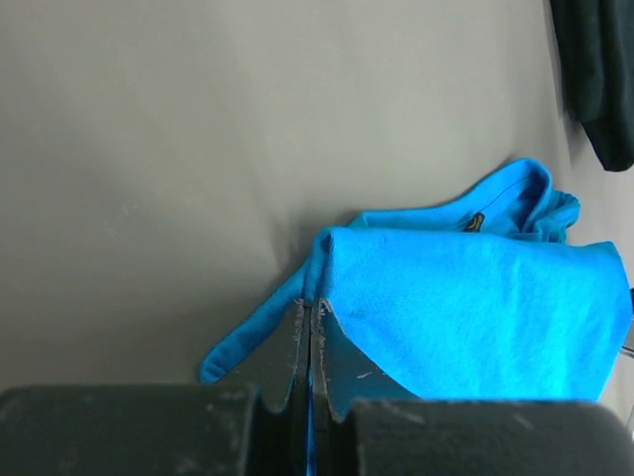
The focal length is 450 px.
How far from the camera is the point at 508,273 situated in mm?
200

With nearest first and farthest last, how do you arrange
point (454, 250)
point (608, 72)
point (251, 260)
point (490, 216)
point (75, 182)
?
point (75, 182) → point (251, 260) → point (454, 250) → point (490, 216) → point (608, 72)

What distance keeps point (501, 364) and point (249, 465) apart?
0.20 metres

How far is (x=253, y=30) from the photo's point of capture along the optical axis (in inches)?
5.18

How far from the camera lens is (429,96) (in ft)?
0.65

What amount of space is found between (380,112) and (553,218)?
6.12 inches

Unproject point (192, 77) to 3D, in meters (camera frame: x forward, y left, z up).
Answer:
(0.119, 0.033, 0.043)

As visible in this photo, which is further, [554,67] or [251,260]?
[554,67]

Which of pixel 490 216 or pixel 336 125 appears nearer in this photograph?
pixel 336 125

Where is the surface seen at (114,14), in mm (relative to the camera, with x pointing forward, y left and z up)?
(105, 48, 52)

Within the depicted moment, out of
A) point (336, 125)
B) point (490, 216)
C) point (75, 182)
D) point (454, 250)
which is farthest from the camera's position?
point (490, 216)

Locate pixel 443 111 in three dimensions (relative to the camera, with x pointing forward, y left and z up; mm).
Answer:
(205, -57, 57)

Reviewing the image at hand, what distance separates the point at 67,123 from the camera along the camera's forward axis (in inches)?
3.90

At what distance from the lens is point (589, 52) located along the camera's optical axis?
287 mm

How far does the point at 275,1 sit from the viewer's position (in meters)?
0.14

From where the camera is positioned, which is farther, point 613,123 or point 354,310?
point 613,123

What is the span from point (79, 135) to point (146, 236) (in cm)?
2.8

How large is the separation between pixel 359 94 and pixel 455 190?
80mm

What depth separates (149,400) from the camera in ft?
0.11

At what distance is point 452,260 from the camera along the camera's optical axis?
17.9cm

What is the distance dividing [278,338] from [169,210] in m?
0.04

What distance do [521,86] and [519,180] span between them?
5.5cm

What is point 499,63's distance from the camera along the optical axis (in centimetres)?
23.9
